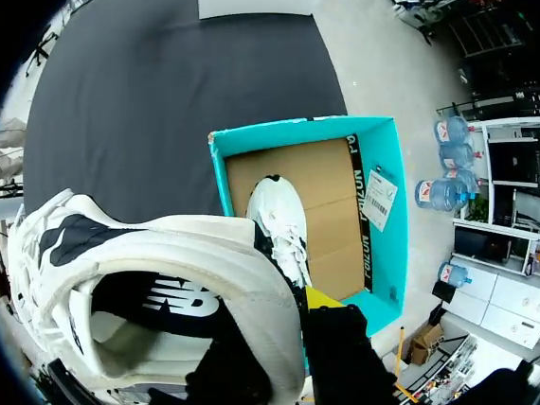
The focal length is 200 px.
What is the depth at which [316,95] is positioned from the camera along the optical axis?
15.55 inches

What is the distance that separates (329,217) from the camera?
1.361 feet

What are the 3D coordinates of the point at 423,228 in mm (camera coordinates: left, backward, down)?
(-1495, -1525, 239)

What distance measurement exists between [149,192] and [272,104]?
0.299 metres

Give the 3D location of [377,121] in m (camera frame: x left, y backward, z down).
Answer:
(-0.172, -0.274, -0.137)

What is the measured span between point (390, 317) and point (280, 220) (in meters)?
0.320

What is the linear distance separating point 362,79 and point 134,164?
1662 mm

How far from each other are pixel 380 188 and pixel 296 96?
0.858 ft

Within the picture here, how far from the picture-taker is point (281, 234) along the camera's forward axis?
0.963 ft

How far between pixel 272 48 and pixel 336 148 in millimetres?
286

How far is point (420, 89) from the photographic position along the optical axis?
4.700 feet

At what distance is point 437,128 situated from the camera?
146.5 cm

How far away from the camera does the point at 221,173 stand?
23.7 centimetres

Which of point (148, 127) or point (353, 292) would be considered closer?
point (148, 127)

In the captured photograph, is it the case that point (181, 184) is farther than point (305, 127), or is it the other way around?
point (181, 184)

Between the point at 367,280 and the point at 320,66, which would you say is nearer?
the point at 320,66

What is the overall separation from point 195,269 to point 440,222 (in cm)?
245.2

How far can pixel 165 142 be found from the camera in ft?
1.105

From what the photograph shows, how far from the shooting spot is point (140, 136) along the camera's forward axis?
32.3 centimetres

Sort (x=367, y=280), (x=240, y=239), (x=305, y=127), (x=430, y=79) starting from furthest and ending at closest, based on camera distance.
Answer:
(x=430, y=79)
(x=367, y=280)
(x=305, y=127)
(x=240, y=239)

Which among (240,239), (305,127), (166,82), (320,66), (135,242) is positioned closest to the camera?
(135,242)

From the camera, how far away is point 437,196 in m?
1.227

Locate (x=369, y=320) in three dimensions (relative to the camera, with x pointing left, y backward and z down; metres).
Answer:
(-0.208, -0.335, 0.254)
